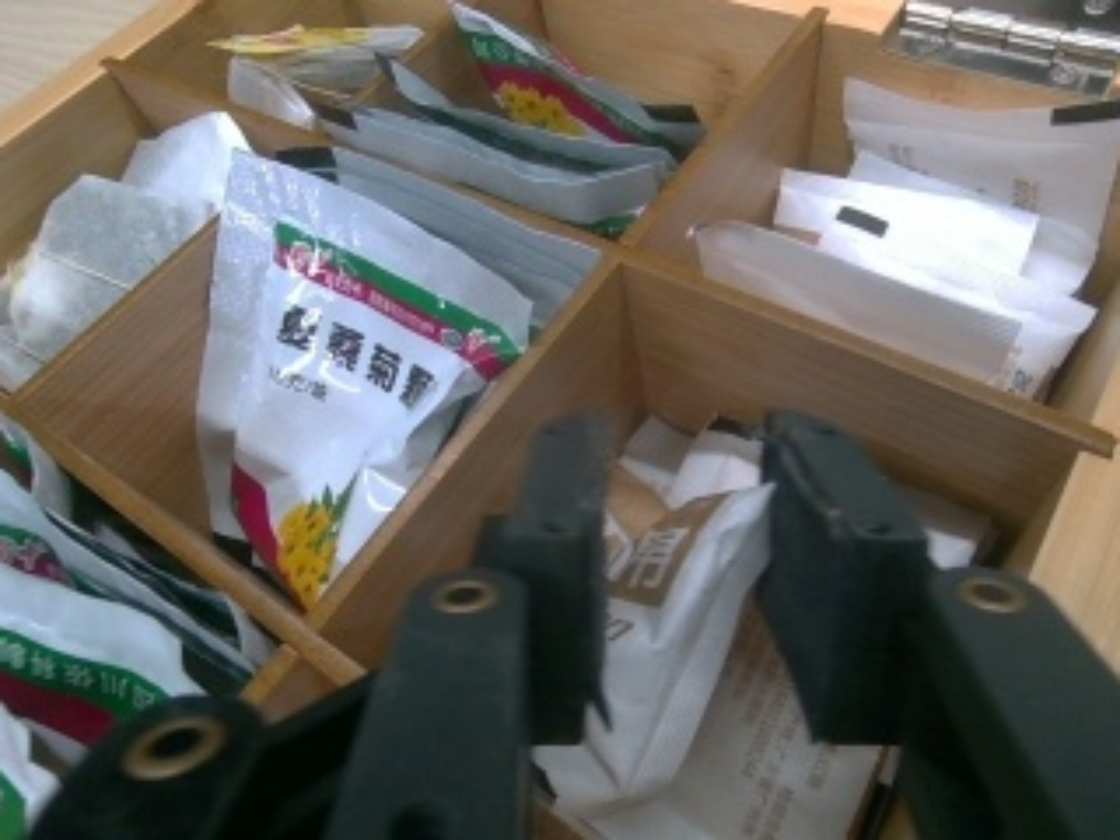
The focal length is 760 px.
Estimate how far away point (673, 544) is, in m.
0.088
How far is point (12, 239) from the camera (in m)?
0.165
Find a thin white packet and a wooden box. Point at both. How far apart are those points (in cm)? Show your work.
Thin white packet: pixel (876, 306), depth ≈ 10.5 cm
Wooden box: pixel (670, 348), depth ≈ 12.7 cm
Gap in the image plane ≈ 2.7 cm
Depth gap = 12.7 − 10.5 = 2.2 cm
Total distance = √(gap in the image plane² + depth gap²) = √(2.7² + 2.2²) = 3.5 cm
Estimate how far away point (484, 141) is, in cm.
13.7
